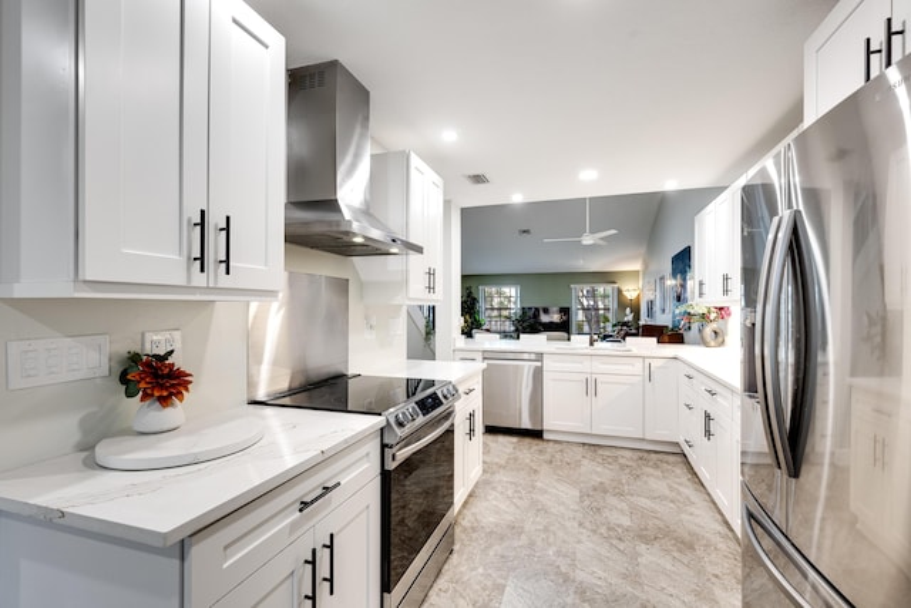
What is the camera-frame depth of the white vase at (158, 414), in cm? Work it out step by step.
Edges: (133, 418), (185, 419)
True span across the line of sight ≈ 14.9 cm
Span in the image = √((185 - 133)² + (419 - 418)²) = 52 px
Focal length ≈ 420 px
Distance = focal length × true span / span in the image = 420 × 14.9 / 52 = 120.3 cm
